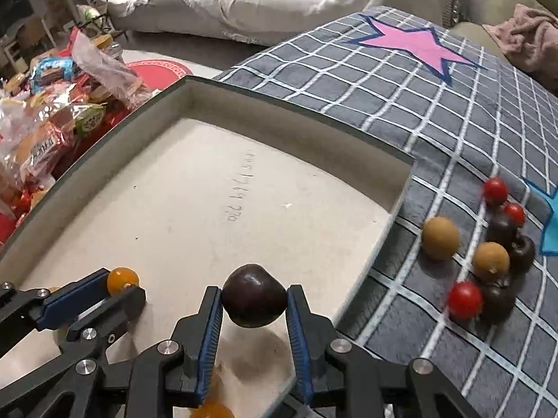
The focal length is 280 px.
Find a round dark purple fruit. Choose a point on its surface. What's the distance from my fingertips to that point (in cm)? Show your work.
Where the fingertips would meet: at (254, 302), depth ≈ 12.9 cm
Round dark purple fruit: at (255, 302), depth ≈ 11.2 cm
Forward = object depth - fingertip depth = 11.2 - 12.9 = -1.7 cm
Right of the fingertips ≈ 0.0 cm
Down from the fingertips ≈ -0.5 cm
Straight-line distance = √(forward² + right² + down²) = √((-1.7)² + 0.0² + (-0.5)²) = 1.8 cm
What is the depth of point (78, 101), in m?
0.488
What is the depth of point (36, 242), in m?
0.176
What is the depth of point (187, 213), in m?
0.184
